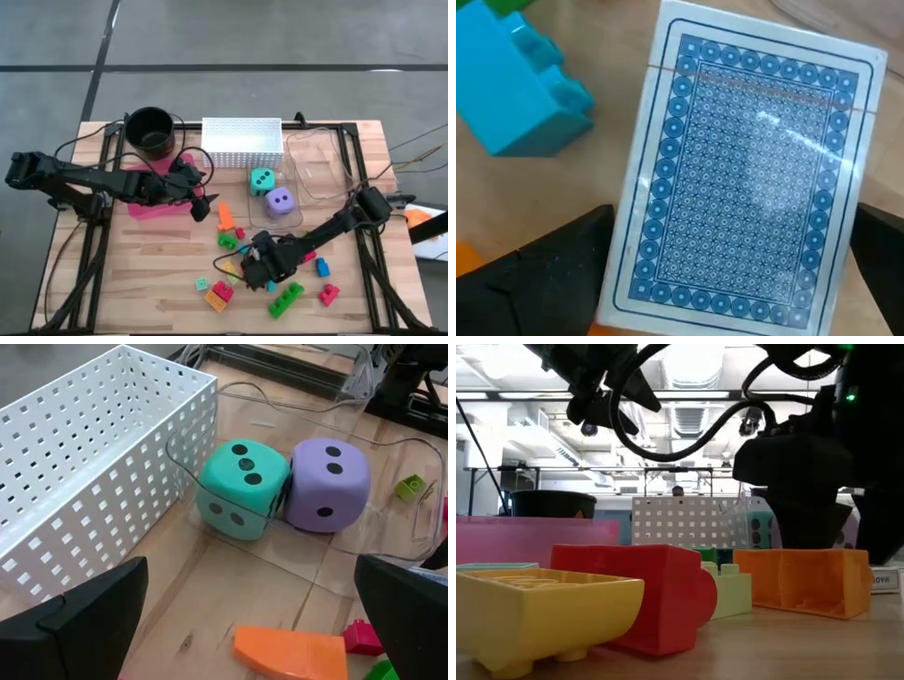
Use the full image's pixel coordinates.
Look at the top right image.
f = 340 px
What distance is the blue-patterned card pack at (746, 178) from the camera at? around 0.089 meters
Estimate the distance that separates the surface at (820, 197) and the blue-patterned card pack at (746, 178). around 0.021 meters
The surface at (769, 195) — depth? around 0.089 meters
